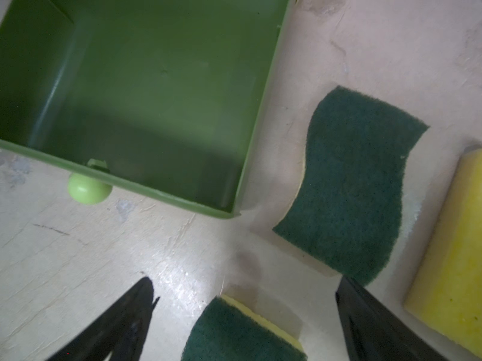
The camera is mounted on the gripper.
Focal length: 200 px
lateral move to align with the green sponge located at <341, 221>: Right 6.0 centimeters
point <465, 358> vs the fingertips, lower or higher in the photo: Lower
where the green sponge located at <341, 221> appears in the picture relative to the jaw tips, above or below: Above
